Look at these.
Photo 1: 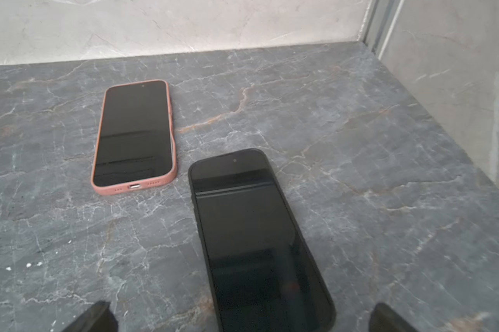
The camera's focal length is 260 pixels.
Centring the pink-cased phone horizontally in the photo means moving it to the right.
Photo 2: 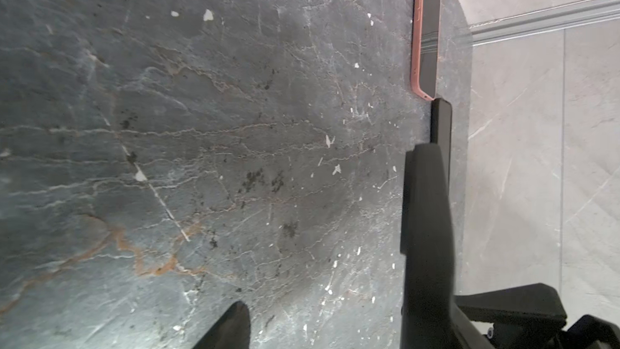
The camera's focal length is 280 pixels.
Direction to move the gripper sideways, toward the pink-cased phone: right.
